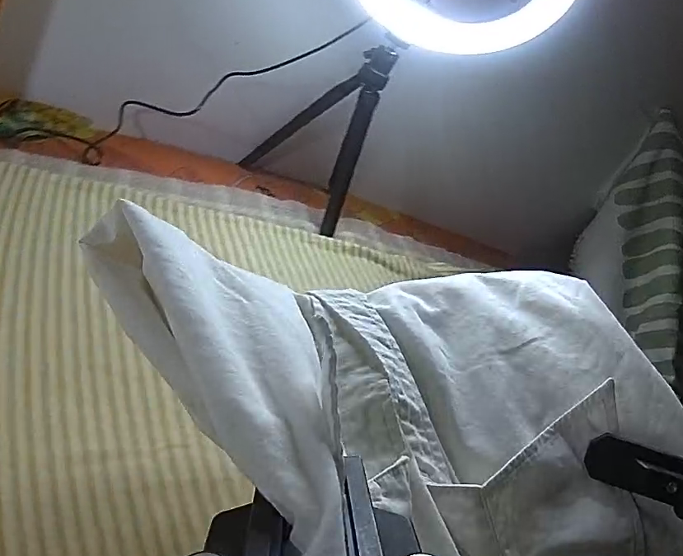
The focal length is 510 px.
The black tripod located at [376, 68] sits 48.6 centimetres from the camera.
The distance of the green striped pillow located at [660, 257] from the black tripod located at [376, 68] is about 58.8 centimetres.
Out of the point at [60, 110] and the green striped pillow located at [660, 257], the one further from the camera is the green striped pillow located at [660, 257].
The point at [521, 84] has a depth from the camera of 61.9 centimetres.
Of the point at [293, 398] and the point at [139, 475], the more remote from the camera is the point at [139, 475].
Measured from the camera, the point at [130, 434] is 23.5 centimetres away.
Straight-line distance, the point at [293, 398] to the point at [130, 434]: 16.2 centimetres.
